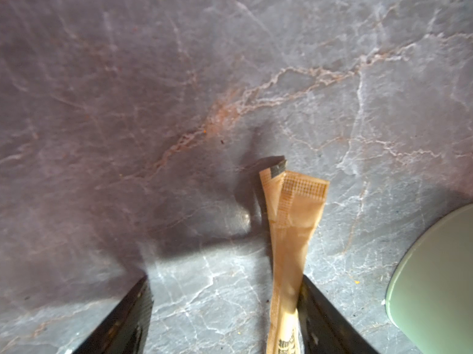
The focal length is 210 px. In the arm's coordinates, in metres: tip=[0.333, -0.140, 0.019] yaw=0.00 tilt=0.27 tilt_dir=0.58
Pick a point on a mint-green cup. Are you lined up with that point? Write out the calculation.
Mint-green cup: pixel (451, 297)
Going straight down, the gripper lands at: (219, 272)
Offset right in the picture ~ 0.118 m
Offset up in the picture ~ -0.016 m
Picture right, in the arm's axes = (cos(yaw), sin(yaw)) = (cos(0.00), sin(0.00)) = (1.000, 0.000)
Picture up, in the arm's axes = (-sin(yaw), cos(yaw)) = (0.000, 1.000)
Move = offset right * picture right + offset up * picture up = 0.118 * (1.000, 0.000) + (-0.016) * (0.000, 1.000) = (0.118, -0.016) m
Goal = tip + move = (0.333, -0.140) + (0.118, -0.016) = (0.451, -0.156) m
Length of the move = sqrt(0.118**2 + (-0.016)**2) = 0.119 m
Lined up (within 0.02 m)? 0.119 >= 0.02, so no
